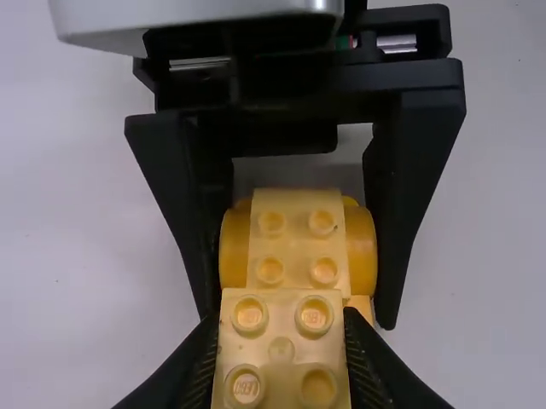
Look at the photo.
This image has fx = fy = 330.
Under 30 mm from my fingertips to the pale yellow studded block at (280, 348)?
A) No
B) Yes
B) Yes
